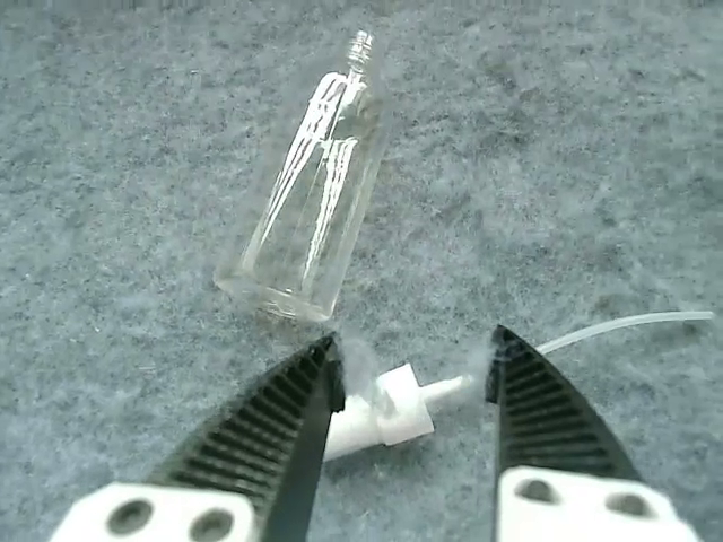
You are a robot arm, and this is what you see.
[request] Is the grey carpet at pixel (588,169) less than 9 cm away from where the picture was taken?
[reply] nope
[request] How far from the camera would you say point (376,486) is? Answer in centimetres. Round it.
[reply] 17 cm
[request] Depth reading at point (558,136)? Answer in centimetres. Round it.
[reply] 21 cm
